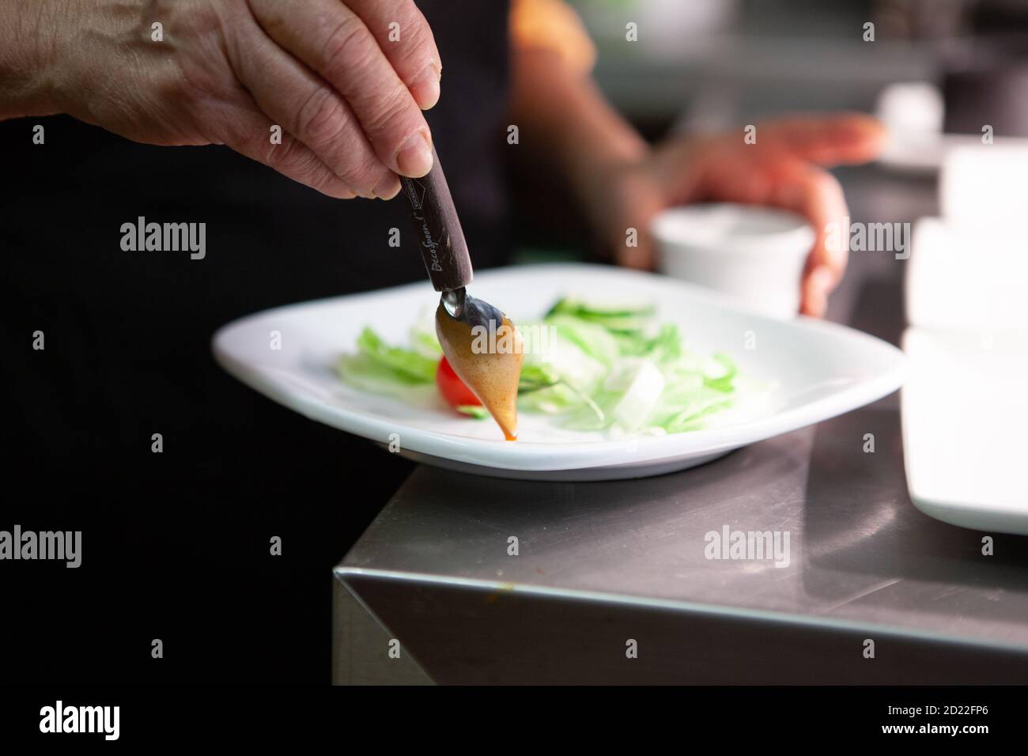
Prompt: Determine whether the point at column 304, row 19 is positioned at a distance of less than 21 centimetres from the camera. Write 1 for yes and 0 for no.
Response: 0

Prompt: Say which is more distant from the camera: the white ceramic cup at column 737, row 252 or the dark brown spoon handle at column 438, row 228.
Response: The white ceramic cup.

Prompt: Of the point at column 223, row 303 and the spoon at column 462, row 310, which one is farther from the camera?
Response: The point at column 223, row 303.

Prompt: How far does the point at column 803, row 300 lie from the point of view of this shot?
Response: Roughly 73.1 centimetres.

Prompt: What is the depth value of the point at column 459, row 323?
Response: Roughly 53.6 centimetres.

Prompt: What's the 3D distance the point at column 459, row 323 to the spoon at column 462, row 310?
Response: Roughly 0.5 centimetres.

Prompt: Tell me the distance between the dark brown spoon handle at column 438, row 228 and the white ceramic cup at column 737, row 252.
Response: Roughly 23.4 centimetres.

